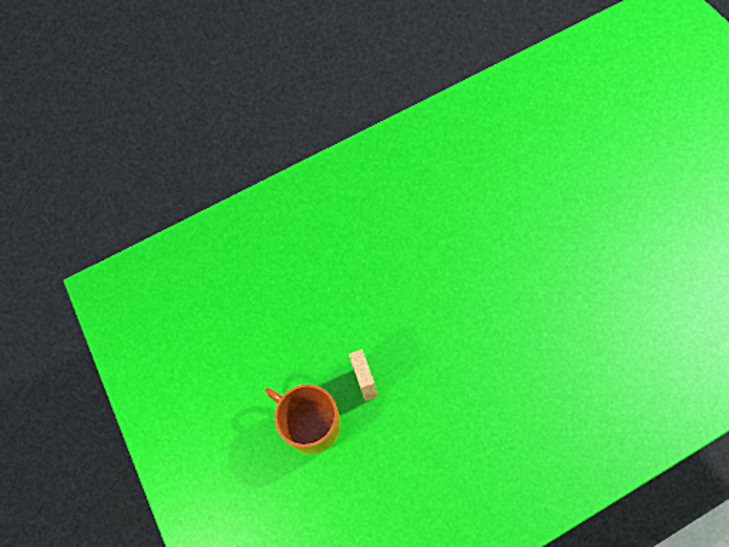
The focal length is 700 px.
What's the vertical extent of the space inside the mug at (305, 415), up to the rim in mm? 80 millimetres
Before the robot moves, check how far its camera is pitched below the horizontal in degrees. 65 deg
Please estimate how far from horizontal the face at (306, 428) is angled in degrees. 0 deg
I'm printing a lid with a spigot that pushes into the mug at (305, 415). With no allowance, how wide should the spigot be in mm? 90 millimetres
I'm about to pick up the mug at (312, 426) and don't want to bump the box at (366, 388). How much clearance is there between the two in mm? 46 millimetres
